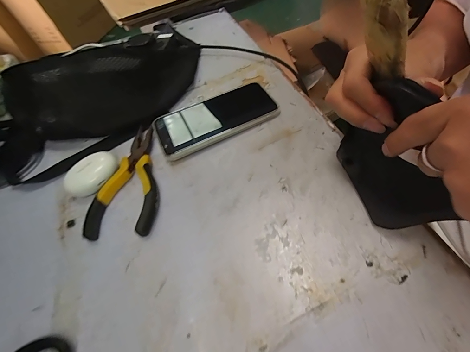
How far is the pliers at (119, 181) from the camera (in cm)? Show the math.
Edges: (152, 124), (93, 241)
Actual size parallel to the image plane: about 15.6 cm
Apparent size = sqrt((152 - 93)^2 + (241 - 124)^2) = 131 px
Focal length: about 270 px
Distance = focal length * actual size / apparent size = 270 * 15.6 / 131 = 32.2 cm
